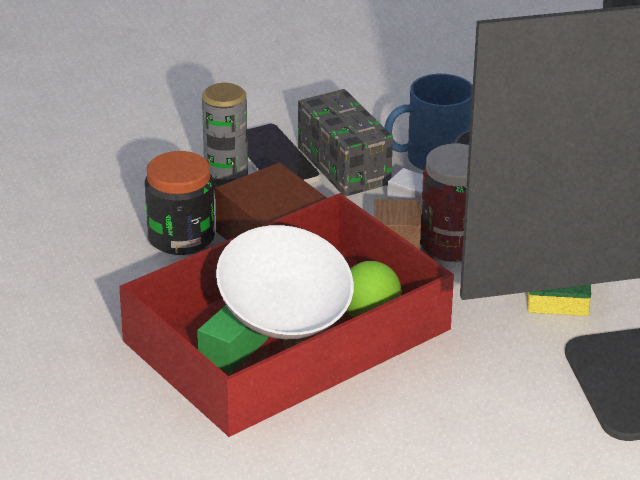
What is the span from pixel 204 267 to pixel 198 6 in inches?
28.26

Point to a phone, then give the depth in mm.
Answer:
(277, 150), 2378 mm

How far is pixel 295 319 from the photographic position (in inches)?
80.12

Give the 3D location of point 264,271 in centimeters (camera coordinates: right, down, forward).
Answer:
(-6.0, 3.4, 206.5)

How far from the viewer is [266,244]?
6.764 feet

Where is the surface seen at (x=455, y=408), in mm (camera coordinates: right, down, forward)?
(142, 176, 1982)

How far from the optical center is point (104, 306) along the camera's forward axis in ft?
6.966

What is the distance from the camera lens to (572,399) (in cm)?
199.6

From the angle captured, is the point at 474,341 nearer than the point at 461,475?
No

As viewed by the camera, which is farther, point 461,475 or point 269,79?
point 269,79

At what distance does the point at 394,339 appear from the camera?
2038 millimetres

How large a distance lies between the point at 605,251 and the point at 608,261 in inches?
0.54

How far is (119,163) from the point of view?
93.17 inches

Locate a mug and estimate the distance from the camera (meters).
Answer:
(433,115), 2.307 meters

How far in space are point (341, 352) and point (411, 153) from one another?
0.444 meters

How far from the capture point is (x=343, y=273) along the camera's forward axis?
2040 millimetres

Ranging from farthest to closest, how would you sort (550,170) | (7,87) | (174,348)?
(7,87), (174,348), (550,170)

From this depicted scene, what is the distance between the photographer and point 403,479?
1.892 metres

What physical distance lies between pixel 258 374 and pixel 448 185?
35.8 centimetres
